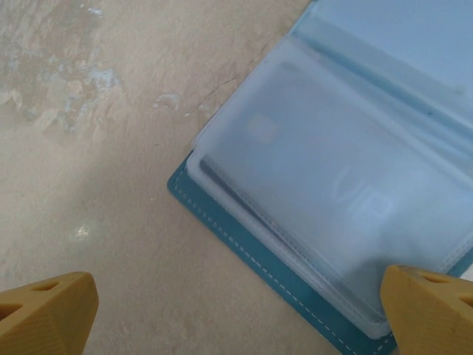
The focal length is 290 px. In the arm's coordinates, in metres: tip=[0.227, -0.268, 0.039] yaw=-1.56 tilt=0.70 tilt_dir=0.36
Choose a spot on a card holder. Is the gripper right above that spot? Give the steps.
Card holder: at (332, 185)
Spot straight below the gripper: (252, 271)
Error right in the picture: about 0.033 m
Error up in the picture: about 0.034 m
Picture right, in the arm's axes = (cos(yaw), sin(yaw)) = (cos(-1.56), sin(-1.56)) = (0.011, -1.000)
Picture up, in the arm's axes = (-sin(yaw), cos(yaw)) = (1.000, 0.011)
Move = error right * picture right + error up * picture up = 0.033 * (0.011, -1.000) + 0.034 * (1.000, 0.011) = (0.034, -0.033) m
Target = tip + move = (0.227, -0.268) + (0.034, -0.033) = (0.261, -0.301) m
Distance to move = sqrt(0.034^2 + (-0.033)^2) = 0.047 m
Lined up (within 0.02 m)? 0.047 >= 0.02, so no
